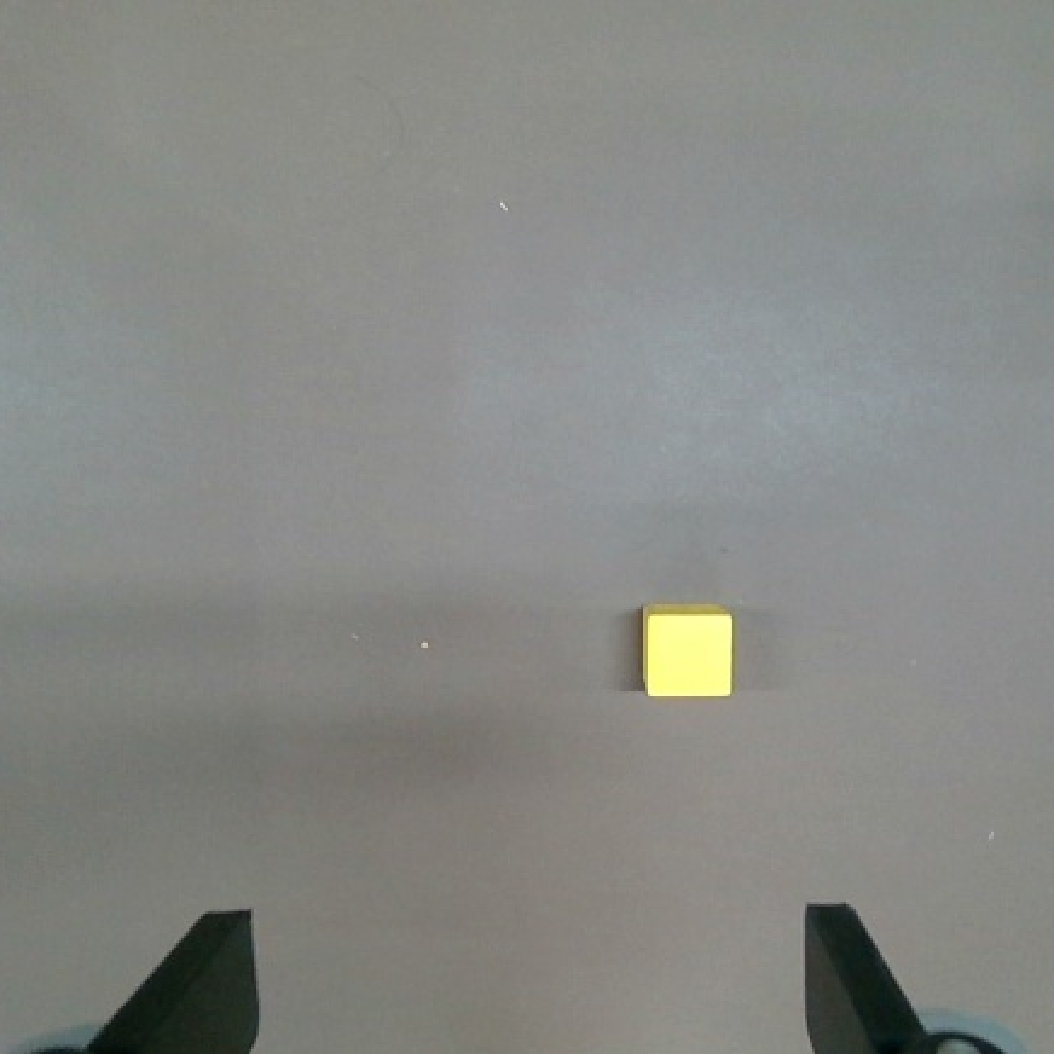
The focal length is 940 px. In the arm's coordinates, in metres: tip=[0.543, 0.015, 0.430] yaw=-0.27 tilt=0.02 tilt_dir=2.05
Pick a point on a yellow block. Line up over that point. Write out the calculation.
Yellow block: pixel (687, 639)
Going straight down, the gripper lands at: (580, 608)
Gap right in the picture ≈ 0.064 m
Gap up in the picture ≈ -0.013 m
Picture right, in the arm's axes = (cos(yaw), sin(yaw)) = (cos(-0.27), sin(-0.27)) = (0.964, -0.267)
Picture up, in the arm's axes = (-sin(yaw), cos(yaw)) = (0.267, 0.964)
Move = gap right × picture right + gap up × picture up = 0.064 × (0.964, -0.267) + (-0.013) × (0.267, 0.964) = (0.058, -0.030) m
Goal = tip + move = (0.543, 0.015) + (0.058, -0.030) = (0.601, -0.015) m
Distance to move = √(0.058² + (-0.030)²) = 0.065 m
Lined up before moving (within 0.02 m)? 0.065 ≥ 0.02, so no
